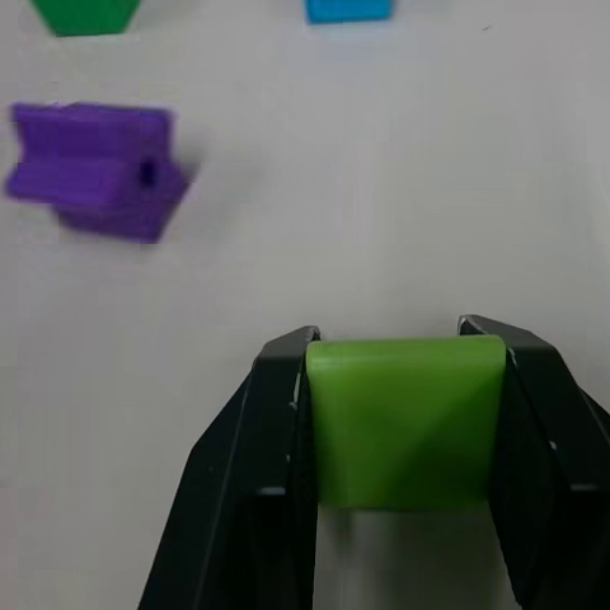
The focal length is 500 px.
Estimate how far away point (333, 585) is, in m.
0.08
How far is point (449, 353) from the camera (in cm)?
7.3
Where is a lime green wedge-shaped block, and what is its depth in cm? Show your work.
Location: (93, 19)
Opposite edges: (43, 17), (130, 17)
Span in pixels = 130 - 43 = 87 px
Physical span ≈ 3.3 cm
Distance from the camera = focal length × physical span / span in pixels = 500 × 3.3 / 87 = 19.0 cm
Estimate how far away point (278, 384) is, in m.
0.07
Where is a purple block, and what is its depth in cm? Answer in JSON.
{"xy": [95, 162], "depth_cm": 11.7}
